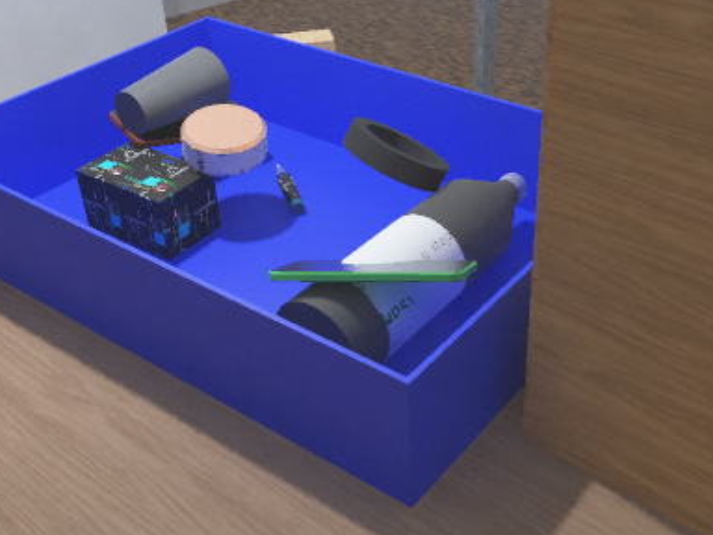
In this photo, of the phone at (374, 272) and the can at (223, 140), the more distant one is the can.
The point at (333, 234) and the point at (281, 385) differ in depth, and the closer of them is the point at (281, 385).
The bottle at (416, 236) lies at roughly 829 mm from the camera.
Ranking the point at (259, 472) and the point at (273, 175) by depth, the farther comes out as the point at (273, 175).
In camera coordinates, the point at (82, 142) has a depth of 1111 mm.
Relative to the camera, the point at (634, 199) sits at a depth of 573 mm.
